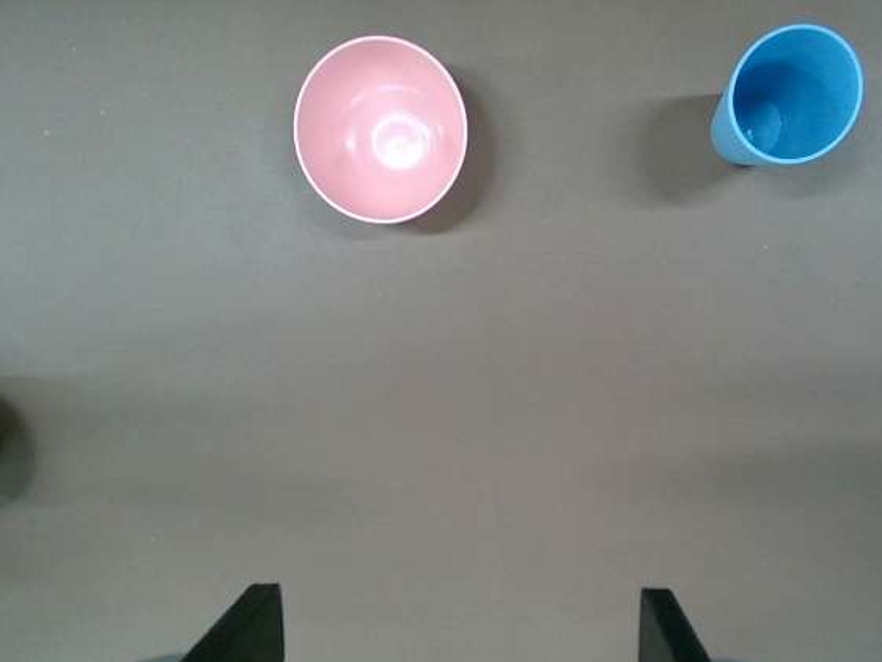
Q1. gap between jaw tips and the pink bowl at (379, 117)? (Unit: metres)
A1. 0.442

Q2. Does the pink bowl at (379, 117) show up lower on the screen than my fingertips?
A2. no

